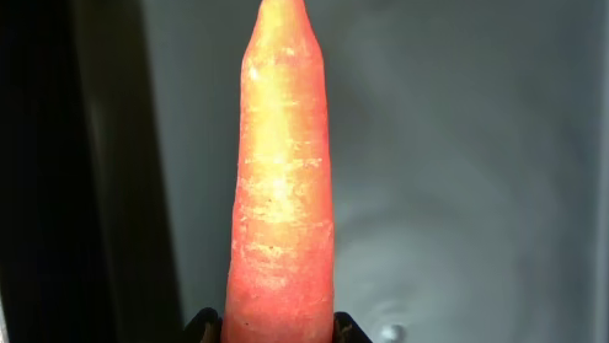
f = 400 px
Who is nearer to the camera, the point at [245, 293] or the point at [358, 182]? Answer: the point at [245, 293]
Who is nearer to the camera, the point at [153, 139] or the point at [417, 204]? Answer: the point at [153, 139]
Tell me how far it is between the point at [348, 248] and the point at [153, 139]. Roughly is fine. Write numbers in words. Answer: three inches
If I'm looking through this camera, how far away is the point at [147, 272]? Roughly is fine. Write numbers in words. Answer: four inches
